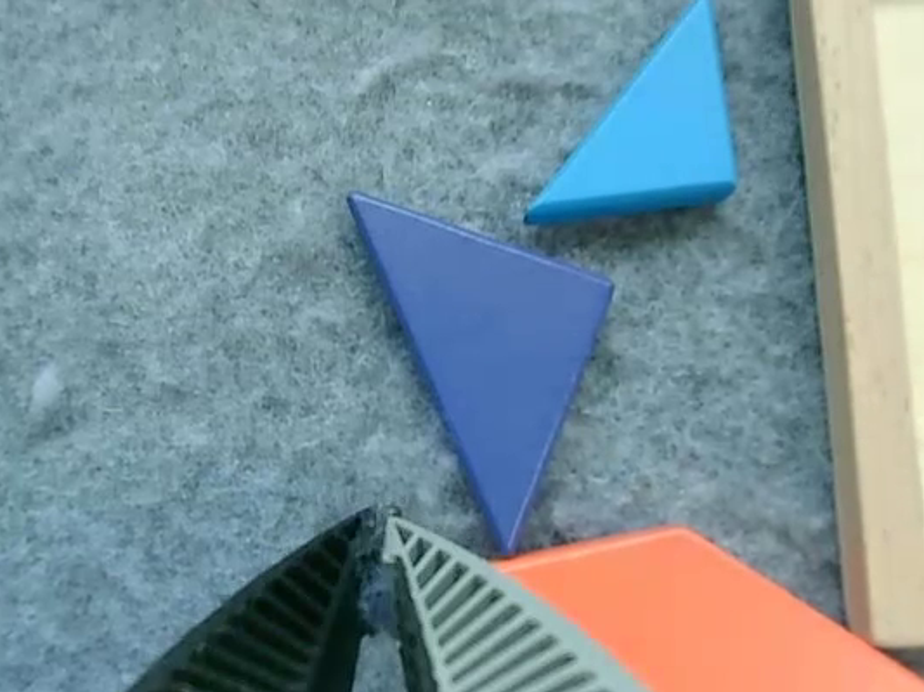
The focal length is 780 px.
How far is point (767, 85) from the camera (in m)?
0.135
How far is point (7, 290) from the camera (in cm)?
14.4
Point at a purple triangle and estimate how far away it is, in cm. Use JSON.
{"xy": [486, 339], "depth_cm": 12.6}
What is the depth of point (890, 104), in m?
0.130
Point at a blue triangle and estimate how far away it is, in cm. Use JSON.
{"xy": [650, 141], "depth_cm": 12.7}
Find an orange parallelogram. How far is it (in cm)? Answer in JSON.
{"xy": [720, 633], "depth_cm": 11.9}
